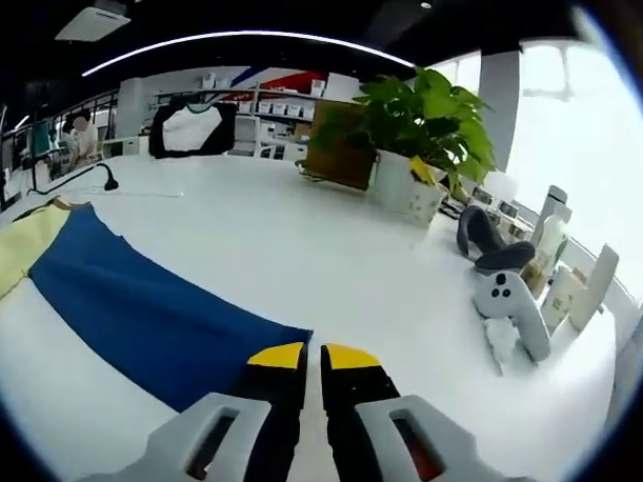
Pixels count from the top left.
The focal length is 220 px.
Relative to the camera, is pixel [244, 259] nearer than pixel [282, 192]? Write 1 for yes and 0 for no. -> 1
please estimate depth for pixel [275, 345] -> 129 mm
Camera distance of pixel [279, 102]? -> 4107 mm
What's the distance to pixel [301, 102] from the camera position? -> 4160 mm
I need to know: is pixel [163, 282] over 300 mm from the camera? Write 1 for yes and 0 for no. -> 0
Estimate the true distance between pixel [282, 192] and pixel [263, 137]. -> 2442 mm
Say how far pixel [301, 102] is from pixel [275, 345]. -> 5094 mm
